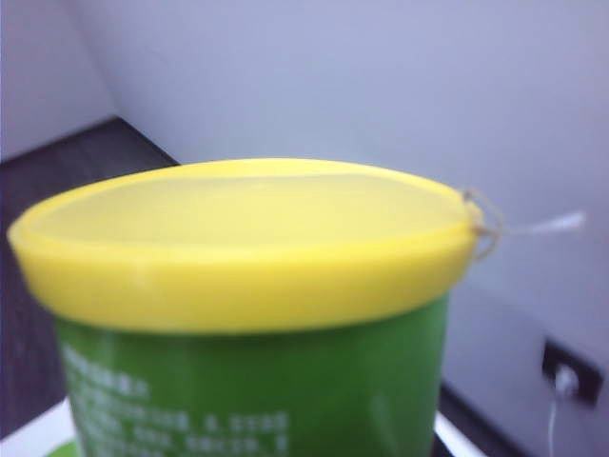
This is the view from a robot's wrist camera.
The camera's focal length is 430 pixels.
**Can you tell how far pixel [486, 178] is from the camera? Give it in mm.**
621 mm

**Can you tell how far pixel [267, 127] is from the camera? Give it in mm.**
1056 mm

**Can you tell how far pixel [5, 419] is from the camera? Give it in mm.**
1233 mm

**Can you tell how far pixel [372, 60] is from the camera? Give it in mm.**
681 mm

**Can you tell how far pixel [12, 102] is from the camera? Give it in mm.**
2185 mm

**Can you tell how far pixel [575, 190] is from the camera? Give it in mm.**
526 mm

